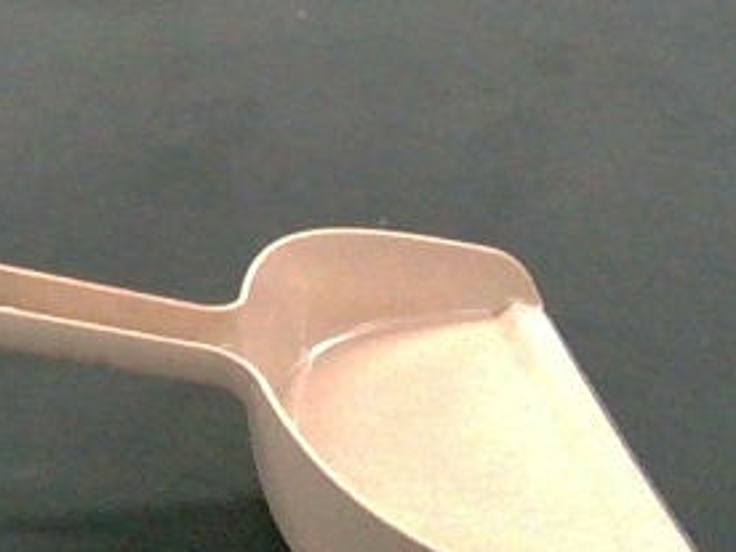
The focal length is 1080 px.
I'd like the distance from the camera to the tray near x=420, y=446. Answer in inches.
Approximately 16.9 inches.

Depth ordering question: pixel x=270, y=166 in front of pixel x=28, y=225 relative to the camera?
Nope.

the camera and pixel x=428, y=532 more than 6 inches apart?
Yep.

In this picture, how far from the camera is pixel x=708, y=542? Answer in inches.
Approximately 15.8 inches.

